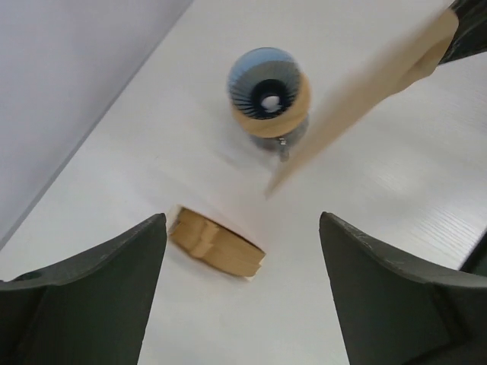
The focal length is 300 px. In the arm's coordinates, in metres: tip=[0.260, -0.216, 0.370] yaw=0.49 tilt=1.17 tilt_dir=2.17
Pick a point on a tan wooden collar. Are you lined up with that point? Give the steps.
Tan wooden collar: at (205, 239)
Where the gripper would land, going straight down: (301, 254)
Offset right in the image: about -0.122 m
Offset up in the image: about 0.016 m
Image right, in the arm's axes = (cos(yaw), sin(yaw)) = (cos(0.49), sin(0.49)) = (0.882, 0.471)
Image up, in the arm's axes = (-sin(yaw), cos(yaw)) = (-0.471, 0.882)
Move = offset right * image right + offset up * image up = -0.122 * (0.882, 0.471) + 0.016 * (-0.471, 0.882) = (-0.115, -0.043) m
New position = tip + move = (0.260, -0.216) + (-0.115, -0.043) = (0.145, -0.259) m
Distance to move = sqrt((-0.115)^2 + (-0.043)^2) = 0.123 m
Lined up (within 0.02 m)? 0.123 >= 0.02, so no
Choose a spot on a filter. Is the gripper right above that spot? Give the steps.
Filter: at (268, 85)
Where the gripper would land, going straight down: (301, 254)
Offset right in the image: about -0.028 m
Offset up in the image: about 0.244 m
Image right, in the arm's axes = (cos(yaw), sin(yaw)) = (cos(0.49), sin(0.49)) = (0.882, 0.471)
Image up, in the arm's axes = (-sin(yaw), cos(yaw)) = (-0.471, 0.882)
Move = offset right * image right + offset up * image up = -0.028 * (0.882, 0.471) + 0.244 * (-0.471, 0.882) = (-0.140, 0.202) m
New position = tip + move = (0.260, -0.216) + (-0.140, 0.202) = (0.120, -0.014) m
Distance to move = sqrt((-0.140)^2 + 0.202^2) = 0.246 m
Lined up (within 0.02 m)? 0.246 >= 0.02, so no
